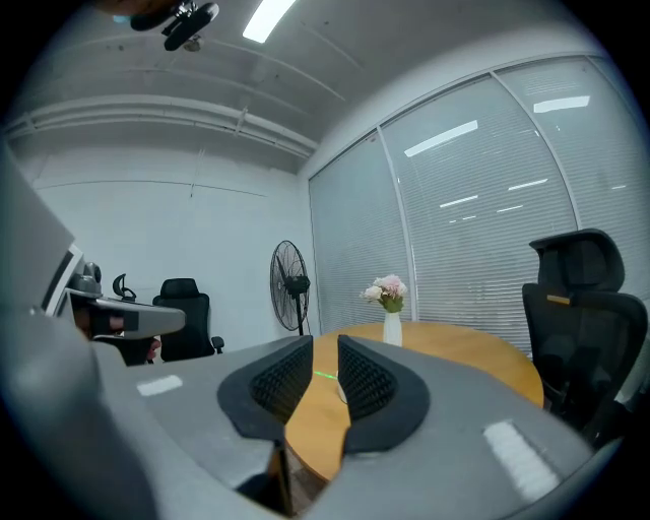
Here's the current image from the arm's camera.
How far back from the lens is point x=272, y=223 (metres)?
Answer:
1.835 metres.
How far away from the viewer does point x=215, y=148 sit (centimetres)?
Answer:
147.1 centimetres.
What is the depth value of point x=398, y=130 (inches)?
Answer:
38.8 inches.
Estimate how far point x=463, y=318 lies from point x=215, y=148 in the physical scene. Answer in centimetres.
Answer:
298.0 centimetres.
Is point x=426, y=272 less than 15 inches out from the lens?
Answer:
No.
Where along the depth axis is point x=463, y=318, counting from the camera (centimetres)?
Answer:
72.7 centimetres.
